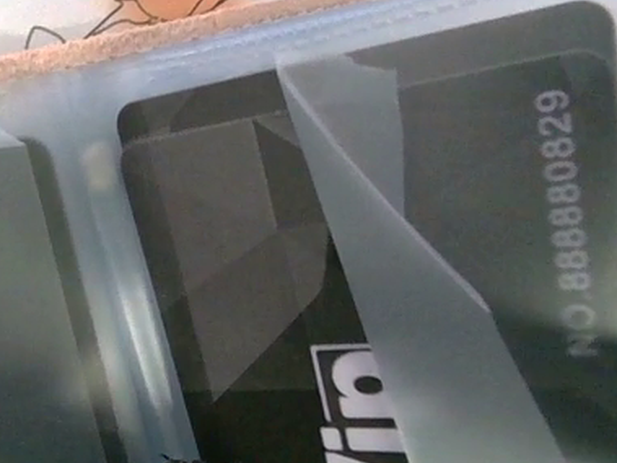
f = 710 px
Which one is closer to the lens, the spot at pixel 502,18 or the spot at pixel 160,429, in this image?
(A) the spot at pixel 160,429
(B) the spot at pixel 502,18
(B) the spot at pixel 502,18
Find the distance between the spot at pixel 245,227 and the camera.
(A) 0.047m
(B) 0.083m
(B) 0.083m
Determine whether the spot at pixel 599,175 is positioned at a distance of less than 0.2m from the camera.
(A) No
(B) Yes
(B) Yes
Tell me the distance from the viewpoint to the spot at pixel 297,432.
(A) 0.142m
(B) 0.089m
(B) 0.089m
